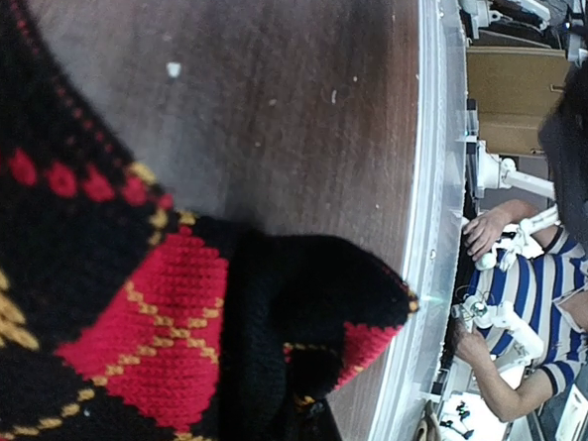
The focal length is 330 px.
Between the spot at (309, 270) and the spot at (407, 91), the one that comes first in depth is the spot at (309, 270).
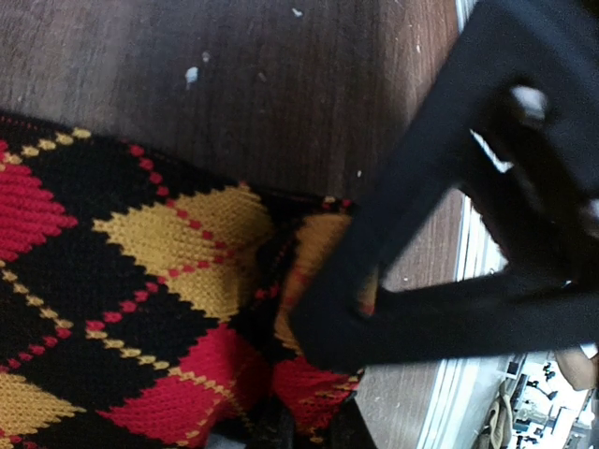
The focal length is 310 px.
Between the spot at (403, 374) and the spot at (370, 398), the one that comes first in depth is the spot at (370, 398).
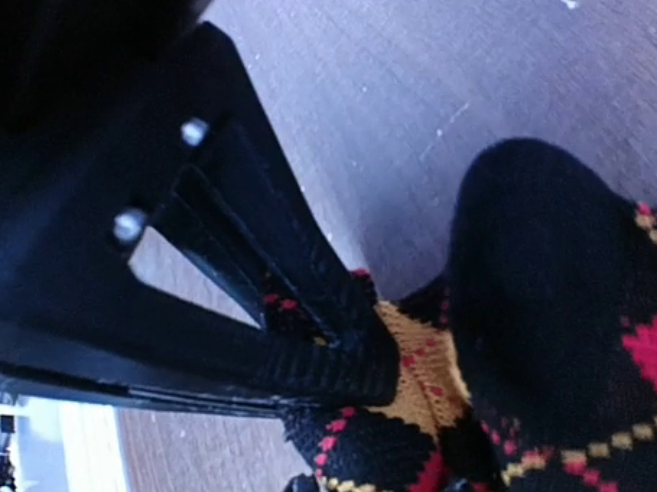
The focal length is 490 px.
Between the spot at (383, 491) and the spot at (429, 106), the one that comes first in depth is the spot at (383, 491).
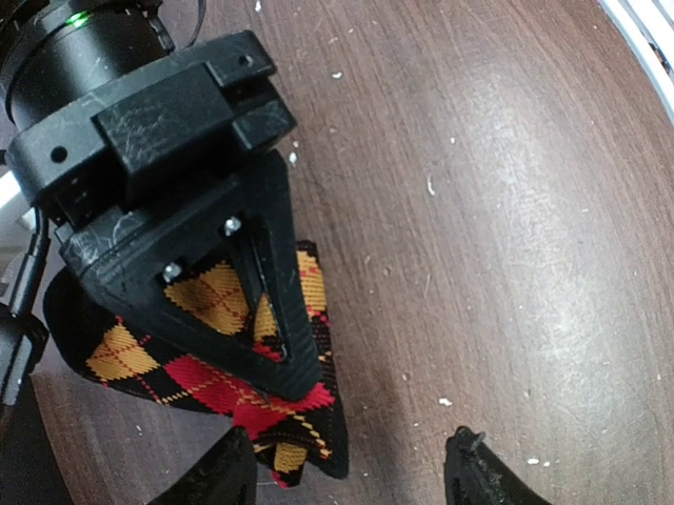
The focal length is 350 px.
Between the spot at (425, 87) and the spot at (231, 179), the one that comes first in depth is the spot at (231, 179).
